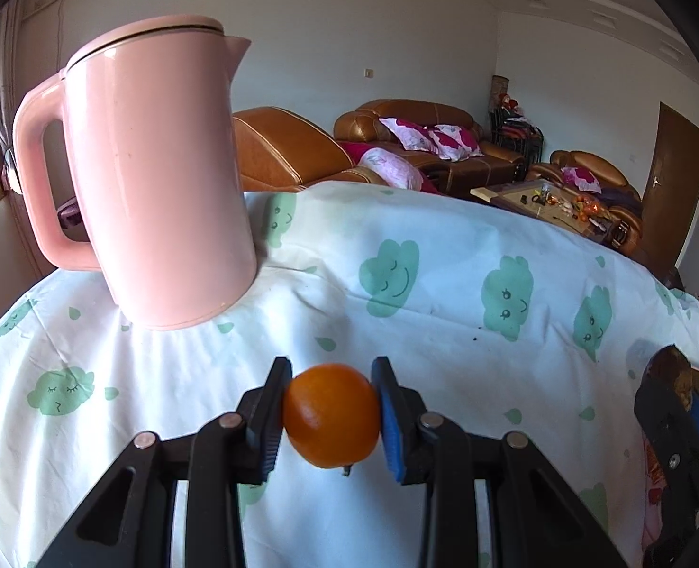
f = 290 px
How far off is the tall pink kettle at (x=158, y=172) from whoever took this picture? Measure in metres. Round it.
It's 0.13 m away.

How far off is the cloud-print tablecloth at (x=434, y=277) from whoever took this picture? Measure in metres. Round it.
It's 0.22 m away.

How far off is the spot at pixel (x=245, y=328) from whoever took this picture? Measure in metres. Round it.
It's 0.19 m away.

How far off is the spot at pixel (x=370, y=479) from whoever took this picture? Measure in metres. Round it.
It's 0.12 m away.

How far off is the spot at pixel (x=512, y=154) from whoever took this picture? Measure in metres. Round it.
It's 2.79 m away.

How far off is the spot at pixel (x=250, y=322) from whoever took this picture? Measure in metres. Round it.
It's 0.19 m away.

